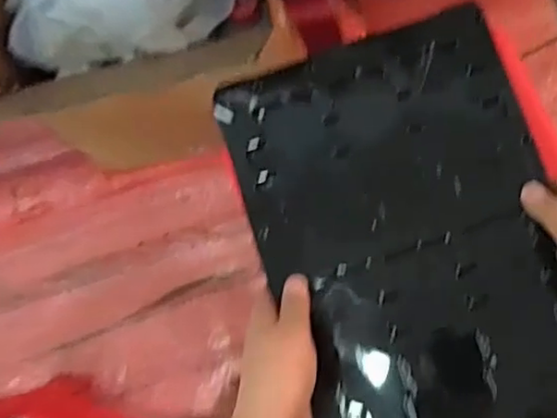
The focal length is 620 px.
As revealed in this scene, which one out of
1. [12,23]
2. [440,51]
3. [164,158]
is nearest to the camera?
[440,51]

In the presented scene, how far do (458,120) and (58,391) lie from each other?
2.798 ft

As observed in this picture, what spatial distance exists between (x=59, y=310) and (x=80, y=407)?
176 mm

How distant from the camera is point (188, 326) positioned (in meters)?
1.10

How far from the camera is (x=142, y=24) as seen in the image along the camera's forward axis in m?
0.84

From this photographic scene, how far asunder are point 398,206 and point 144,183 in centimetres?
72.3

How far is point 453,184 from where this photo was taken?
0.47 meters

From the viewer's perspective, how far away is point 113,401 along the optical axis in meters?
1.14

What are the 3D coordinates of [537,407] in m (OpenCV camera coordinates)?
(0.186, 0.144, 0.416)

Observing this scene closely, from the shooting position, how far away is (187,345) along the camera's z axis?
1086 millimetres

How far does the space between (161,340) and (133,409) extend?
0.12 meters

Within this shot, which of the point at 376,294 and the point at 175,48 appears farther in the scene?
the point at 175,48

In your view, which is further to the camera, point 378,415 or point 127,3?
point 127,3

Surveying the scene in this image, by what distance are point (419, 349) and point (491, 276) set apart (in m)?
0.08

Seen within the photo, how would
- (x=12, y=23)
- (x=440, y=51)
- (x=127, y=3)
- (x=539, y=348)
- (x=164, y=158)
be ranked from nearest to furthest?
(x=539, y=348) → (x=440, y=51) → (x=127, y=3) → (x=12, y=23) → (x=164, y=158)

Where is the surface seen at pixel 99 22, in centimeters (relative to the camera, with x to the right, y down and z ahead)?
(-21.2, -22.8, 85.4)

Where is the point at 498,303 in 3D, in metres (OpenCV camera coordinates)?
(0.164, 0.071, 0.439)

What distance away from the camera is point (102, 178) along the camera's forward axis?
3.711 feet

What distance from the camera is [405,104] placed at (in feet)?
1.61

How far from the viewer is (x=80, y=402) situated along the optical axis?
1101 mm

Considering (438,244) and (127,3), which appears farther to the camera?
(127,3)

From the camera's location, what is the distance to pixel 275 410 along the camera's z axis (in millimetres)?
394

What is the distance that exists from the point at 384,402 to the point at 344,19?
28.16 inches
